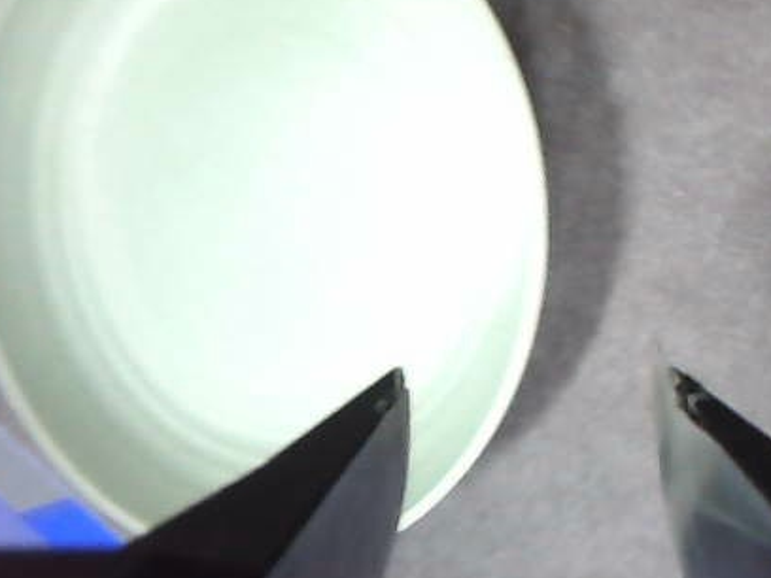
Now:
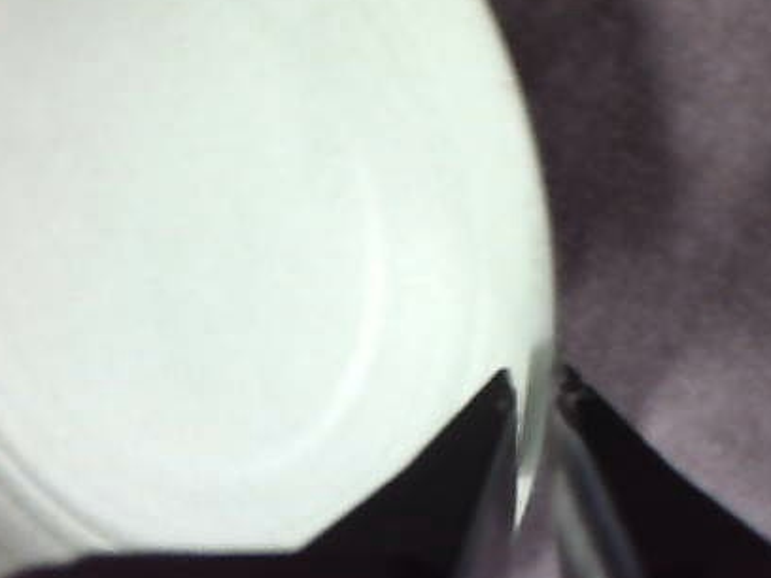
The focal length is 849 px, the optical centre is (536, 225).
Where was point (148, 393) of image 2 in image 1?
[261, 330]
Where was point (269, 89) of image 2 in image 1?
[345, 96]
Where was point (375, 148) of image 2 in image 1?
[418, 126]
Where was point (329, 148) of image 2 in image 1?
[387, 130]
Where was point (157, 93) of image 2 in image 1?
[269, 109]
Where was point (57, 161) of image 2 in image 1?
[197, 167]
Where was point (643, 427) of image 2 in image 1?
[609, 293]
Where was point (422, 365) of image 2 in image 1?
[457, 272]
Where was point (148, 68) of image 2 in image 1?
[262, 93]
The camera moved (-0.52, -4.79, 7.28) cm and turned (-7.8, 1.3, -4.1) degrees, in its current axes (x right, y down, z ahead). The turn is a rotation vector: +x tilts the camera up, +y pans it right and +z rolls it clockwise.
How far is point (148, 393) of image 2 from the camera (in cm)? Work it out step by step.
Same point in image 1: (261, 330)
Lens distortion: small
With the camera's turn undone = (261, 330) rotated by (7.8, -1.3, 4.1) degrees = (239, 194)
Parallax in y = 194 - 393 = -199 px
Pixels from centre = 194 - 225 = -31 px
Depth = (focal length × move down - pixels from centre × move ahead) / parallax = (849 × (-4.79) - (-31) × 7.28) / (-199) = (-4066.71 - (-225.68)) / (-199) = -3841.03 / (-199) = 19.3 cm
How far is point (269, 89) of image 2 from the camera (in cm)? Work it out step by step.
Same point in image 1: (345, 96)
Lens distortion: small
With the camera's turn undone = (345, 96) rotated by (7.8, -1.3, 4.1) degrees = (333, -41)
Parallax in y = -41 - 89 = -130 px
Pixels from centre = -41 - 225 = -266 px
Depth = (focal length × move down - pixels from centre × move ahead) / parallax = (849 × (-4.79) - (-266) × 7.28) / (-130) = (-4066.71 - (-1936.48)) / (-130) = -2130.23 / (-130) = 16.4 cm
